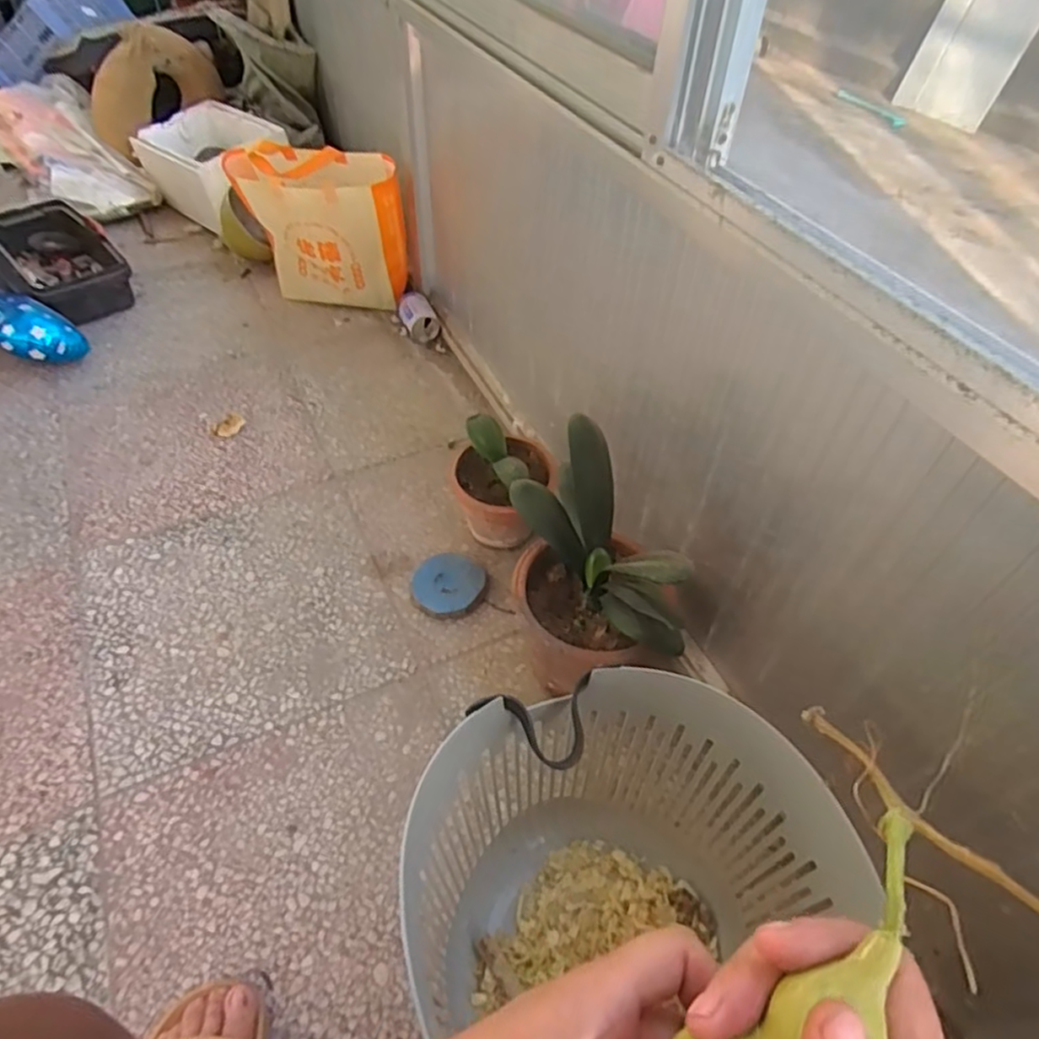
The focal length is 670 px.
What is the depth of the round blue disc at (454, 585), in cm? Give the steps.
Endpoints: (410, 585), (488, 585)
Physical span ≈ 11.4 cm
Span in the image = 488 - 410 = 78 px
Distance from the camera = focal length × physical span / span in the image = 670 × 11.4 / 78 = 97.9 cm
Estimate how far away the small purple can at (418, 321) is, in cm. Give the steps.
Endpoints: (403, 294), (433, 342)
Physical span ≈ 11.7 cm
Span in the image = √((433 - 403)² + (342 - 294)²) = 57 px
Distance from the camera = focal length × physical span / span in the image = 670 × 11.7 / 57 = 137.5 cm
